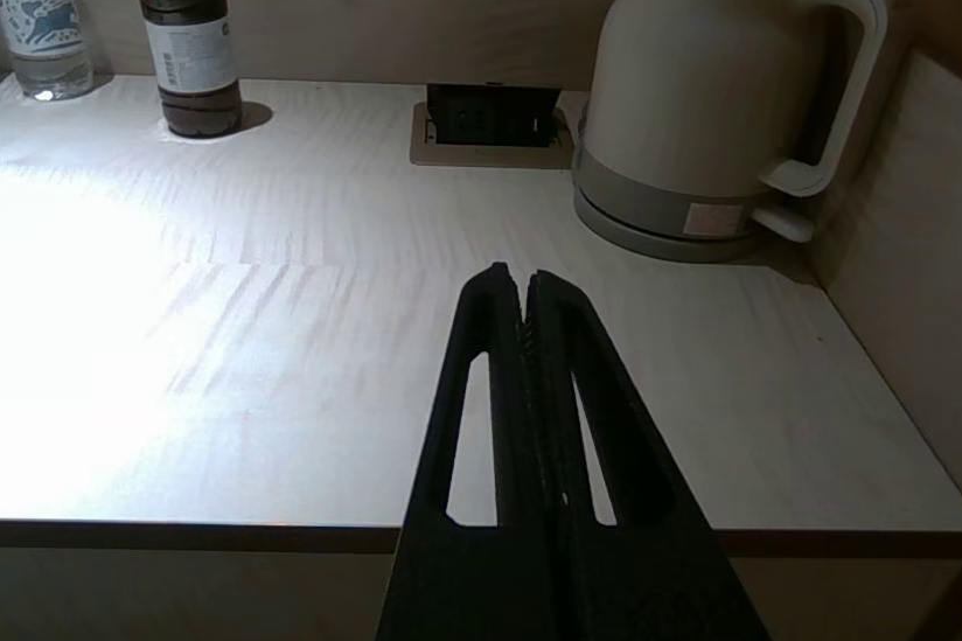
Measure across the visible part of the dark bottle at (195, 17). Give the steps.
True size: about 6.0 cm
Edge pixels: (148, 28), (226, 11)
Size in the image = sqrt((226 - 148)^2 + (28 - 11)^2) = 80 px
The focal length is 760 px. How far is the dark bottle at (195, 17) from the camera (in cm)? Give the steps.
Distance from the camera = focal length * true size / size in the image = 760 * 6.0 / 80 = 57.0 cm
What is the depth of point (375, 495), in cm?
34.2
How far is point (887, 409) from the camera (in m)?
0.403
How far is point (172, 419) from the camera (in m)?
0.371
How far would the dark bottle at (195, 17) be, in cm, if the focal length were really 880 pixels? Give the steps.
Distance from the camera = focal length * true size / size in the image = 880 * 6.0 / 80 = 66.0 cm
